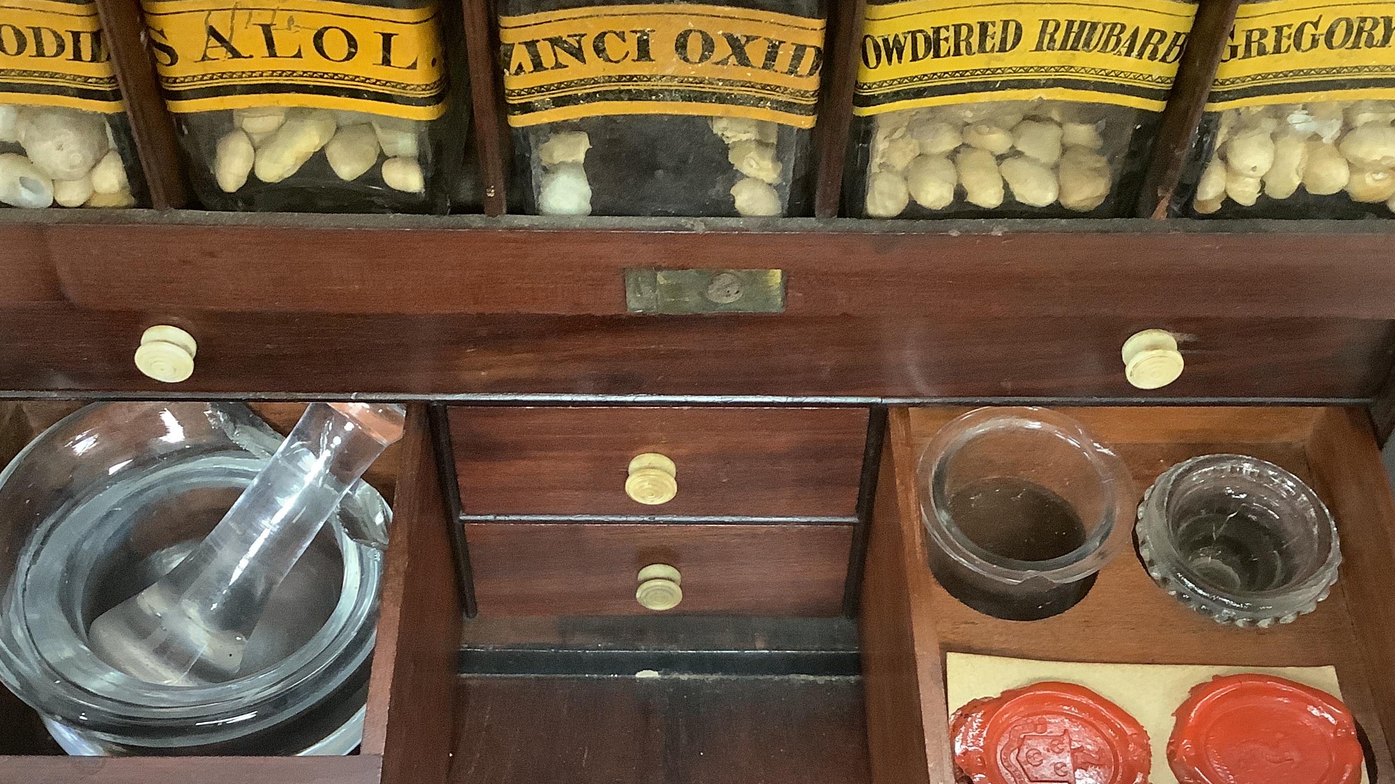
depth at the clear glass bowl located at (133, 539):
47.2 centimeters.
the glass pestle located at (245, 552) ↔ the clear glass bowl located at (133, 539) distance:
3.7 centimeters.
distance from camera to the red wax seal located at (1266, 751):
42.2 centimeters.
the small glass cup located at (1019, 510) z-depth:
45.3 centimeters.
